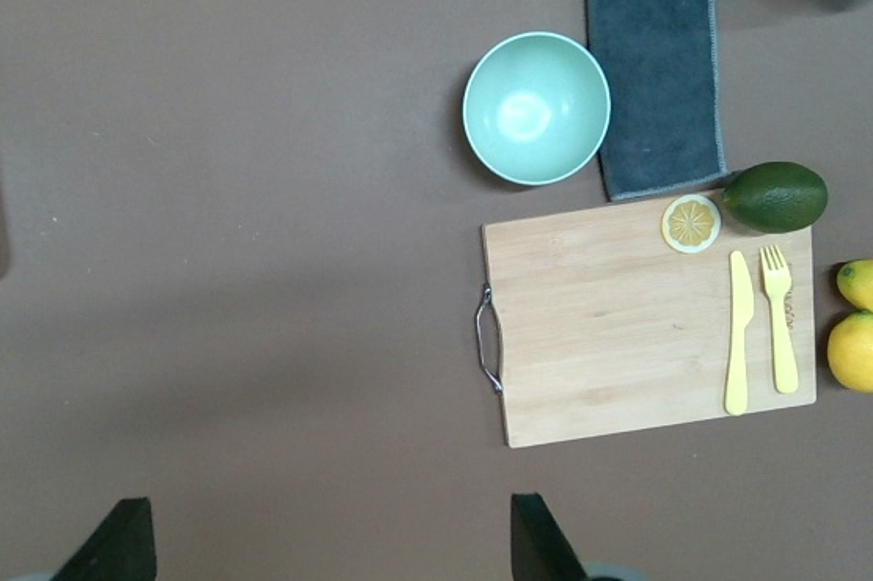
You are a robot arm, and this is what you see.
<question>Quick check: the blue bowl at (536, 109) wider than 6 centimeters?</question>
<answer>Yes.</answer>
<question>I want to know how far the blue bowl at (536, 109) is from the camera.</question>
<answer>58.5 centimeters.</answer>
